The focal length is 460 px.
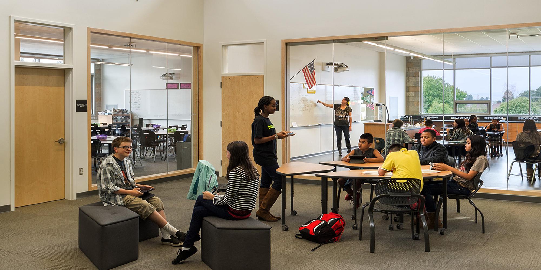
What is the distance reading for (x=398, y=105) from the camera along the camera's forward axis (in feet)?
27.4

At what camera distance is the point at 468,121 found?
7.86 meters

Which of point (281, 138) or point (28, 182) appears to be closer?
point (281, 138)

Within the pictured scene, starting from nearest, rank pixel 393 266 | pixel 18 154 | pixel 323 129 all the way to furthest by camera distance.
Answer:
1. pixel 393 266
2. pixel 18 154
3. pixel 323 129

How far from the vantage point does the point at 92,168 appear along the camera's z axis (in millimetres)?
7988

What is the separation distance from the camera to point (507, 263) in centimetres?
445

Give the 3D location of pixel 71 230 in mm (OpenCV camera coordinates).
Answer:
(-2461, 1190, 5699)

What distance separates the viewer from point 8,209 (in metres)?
6.84

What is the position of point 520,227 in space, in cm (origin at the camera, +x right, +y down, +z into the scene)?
(316, 117, 582)

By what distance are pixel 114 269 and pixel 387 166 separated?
2.98 meters

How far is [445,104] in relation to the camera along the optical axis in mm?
7949

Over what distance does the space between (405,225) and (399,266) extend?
1.67 metres

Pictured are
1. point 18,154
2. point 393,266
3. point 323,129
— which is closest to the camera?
point 393,266

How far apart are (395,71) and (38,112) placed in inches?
240

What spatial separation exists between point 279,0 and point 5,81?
5.15 meters

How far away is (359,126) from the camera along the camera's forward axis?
29.1 ft

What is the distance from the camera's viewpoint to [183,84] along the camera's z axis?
971 centimetres

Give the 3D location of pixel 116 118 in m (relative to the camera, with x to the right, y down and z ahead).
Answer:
(-2.82, -0.30, 8.41)

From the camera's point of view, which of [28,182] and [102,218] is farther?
[28,182]

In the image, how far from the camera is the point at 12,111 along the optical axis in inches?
269

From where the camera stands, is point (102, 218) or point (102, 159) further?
point (102, 159)

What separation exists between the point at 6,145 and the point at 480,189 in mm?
7484

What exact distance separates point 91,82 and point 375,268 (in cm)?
581
